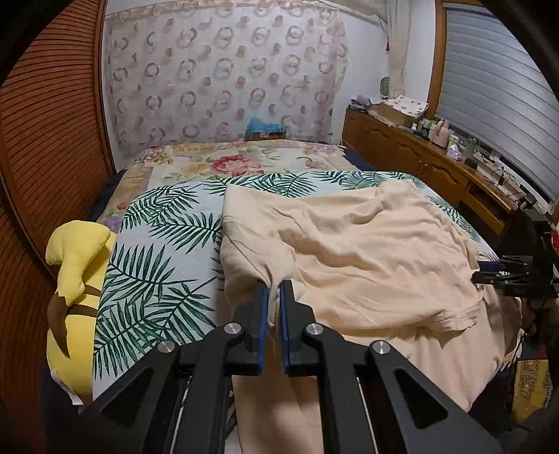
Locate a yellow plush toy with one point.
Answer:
[73, 286]

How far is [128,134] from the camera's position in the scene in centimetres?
150.9

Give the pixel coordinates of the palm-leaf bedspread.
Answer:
[157, 251]

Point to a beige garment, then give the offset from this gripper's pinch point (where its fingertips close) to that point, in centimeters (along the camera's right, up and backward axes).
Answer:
(367, 258), offset (9.8, 1.0, -7.8)

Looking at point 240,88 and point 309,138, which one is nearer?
point 240,88

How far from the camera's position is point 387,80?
5.184ft

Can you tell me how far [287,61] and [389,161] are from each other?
1263 millimetres

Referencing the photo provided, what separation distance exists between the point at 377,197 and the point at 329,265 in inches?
6.89

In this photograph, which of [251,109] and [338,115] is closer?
[251,109]

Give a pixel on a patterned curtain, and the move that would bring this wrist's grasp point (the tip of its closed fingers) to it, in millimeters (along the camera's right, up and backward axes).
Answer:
[224, 80], offset (-424, 1370, -1355)

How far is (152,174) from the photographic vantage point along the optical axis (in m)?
0.88

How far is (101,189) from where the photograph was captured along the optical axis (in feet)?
2.60

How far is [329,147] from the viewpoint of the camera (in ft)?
4.61

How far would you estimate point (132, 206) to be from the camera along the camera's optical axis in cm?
29.9

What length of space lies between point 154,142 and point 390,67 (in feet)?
7.96

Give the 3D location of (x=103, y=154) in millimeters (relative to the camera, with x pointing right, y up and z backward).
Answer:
(-869, 415, -798)

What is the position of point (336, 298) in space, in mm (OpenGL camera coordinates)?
(57, -56, -181)

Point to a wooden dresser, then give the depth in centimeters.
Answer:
(437, 168), 109.8 centimeters

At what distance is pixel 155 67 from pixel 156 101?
1.058 ft

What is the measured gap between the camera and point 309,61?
149.7cm

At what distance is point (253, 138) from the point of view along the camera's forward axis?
172.8 centimetres

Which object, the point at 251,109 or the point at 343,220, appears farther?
the point at 251,109
